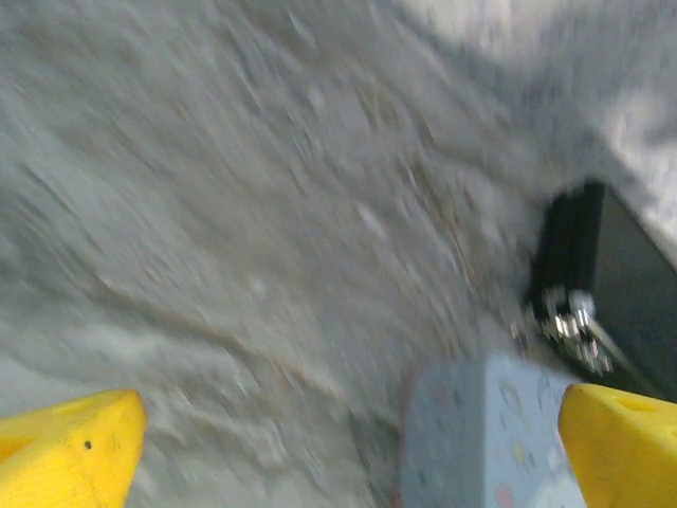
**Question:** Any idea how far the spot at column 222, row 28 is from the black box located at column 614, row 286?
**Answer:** About 0.410 m.

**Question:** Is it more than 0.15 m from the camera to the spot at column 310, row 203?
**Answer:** Yes.

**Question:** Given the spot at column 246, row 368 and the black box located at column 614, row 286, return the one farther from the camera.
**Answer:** The black box located at column 614, row 286.

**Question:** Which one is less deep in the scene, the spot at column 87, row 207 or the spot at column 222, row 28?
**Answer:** The spot at column 87, row 207.

